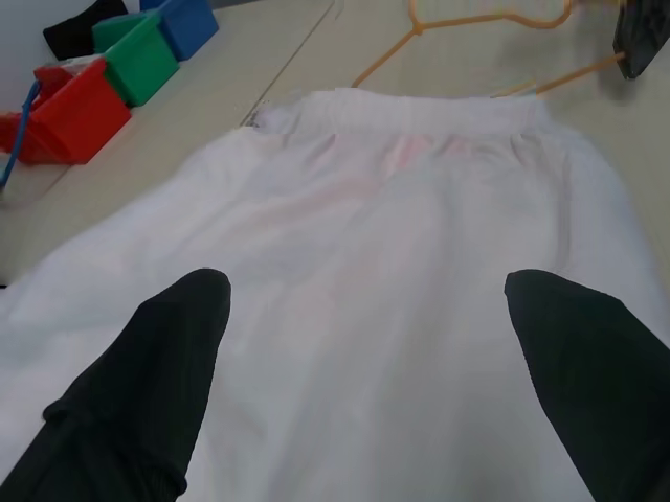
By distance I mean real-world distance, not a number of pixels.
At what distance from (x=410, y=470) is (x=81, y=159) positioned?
517mm

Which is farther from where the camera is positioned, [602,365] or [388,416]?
[388,416]

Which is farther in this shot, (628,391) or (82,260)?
(82,260)

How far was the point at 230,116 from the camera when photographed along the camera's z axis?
1.505 feet

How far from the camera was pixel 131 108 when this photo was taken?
0.574 meters

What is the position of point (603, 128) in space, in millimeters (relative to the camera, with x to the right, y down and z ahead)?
(180, -85, 273)

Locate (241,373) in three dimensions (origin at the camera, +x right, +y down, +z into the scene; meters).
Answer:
(-0.048, 0.062, 0.214)

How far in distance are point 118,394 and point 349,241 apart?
0.198m

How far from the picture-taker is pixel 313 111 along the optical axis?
0.341 meters

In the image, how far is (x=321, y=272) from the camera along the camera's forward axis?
24.2 centimetres

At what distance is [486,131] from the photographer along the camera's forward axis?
0.303 m

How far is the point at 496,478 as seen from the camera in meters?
0.158

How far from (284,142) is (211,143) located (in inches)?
2.55

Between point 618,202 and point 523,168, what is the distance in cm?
5.8

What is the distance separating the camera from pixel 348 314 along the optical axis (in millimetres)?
221

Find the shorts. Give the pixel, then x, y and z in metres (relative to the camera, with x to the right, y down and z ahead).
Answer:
(398, 304), at (0.034, 0.027, 0.217)

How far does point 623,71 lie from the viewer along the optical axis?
0.271 m

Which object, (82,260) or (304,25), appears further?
(304,25)
